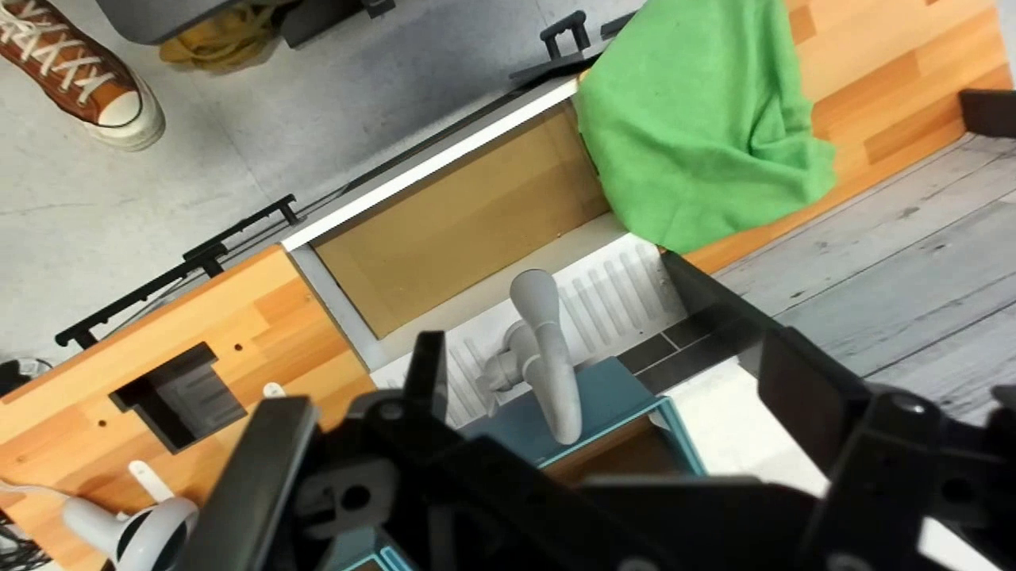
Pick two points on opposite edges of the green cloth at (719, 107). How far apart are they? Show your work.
Actual size ~ 20.0 cm
Edge pixels: (589, 152), (800, 81)
Size in pixels = sqrt((800 - 589)**2 + (152 - 81)**2) = 223 px
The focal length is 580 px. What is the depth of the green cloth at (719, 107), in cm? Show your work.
Depth = focal length * actual size / size in pixels = 580 * 20.0 / 223 = 52.0 cm
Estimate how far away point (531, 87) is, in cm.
84.5
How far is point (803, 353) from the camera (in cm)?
14.1
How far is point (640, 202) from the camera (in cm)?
58.8
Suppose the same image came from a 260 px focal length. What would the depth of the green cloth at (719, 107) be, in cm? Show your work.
Depth = focal length * actual size / size in pixels = 260 * 20.0 / 223 = 23.3 cm
